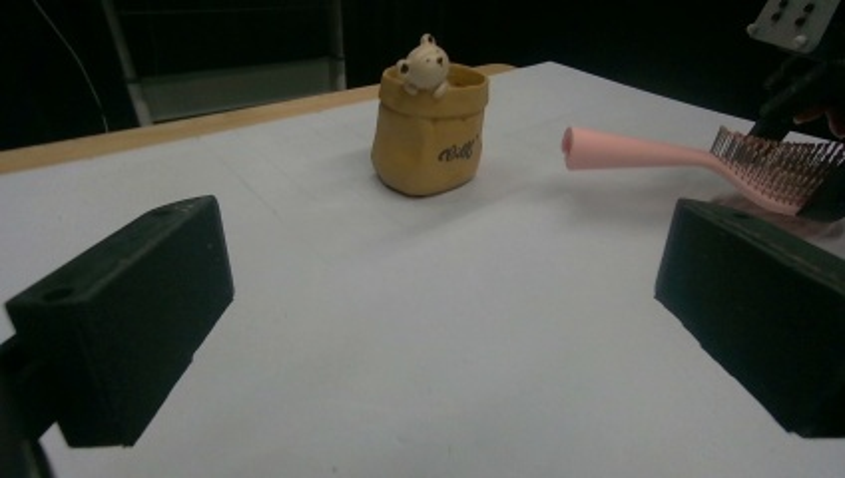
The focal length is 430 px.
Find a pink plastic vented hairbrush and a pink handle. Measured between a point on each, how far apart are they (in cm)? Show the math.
Pink plastic vented hairbrush: pixel (788, 174), depth ≈ 30.5 cm
Pink handle: pixel (596, 150), depth ≈ 30.3 cm
Gap across the image ≈ 13.8 cm
Depth gap = 30.5 - 30.3 = 0.2 cm
Total distance = √(gap across the image² + depth gap²) = √(13.8² + 0.2²) = 13.8 cm
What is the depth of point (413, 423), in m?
0.173
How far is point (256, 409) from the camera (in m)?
0.174
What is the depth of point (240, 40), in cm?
157.0
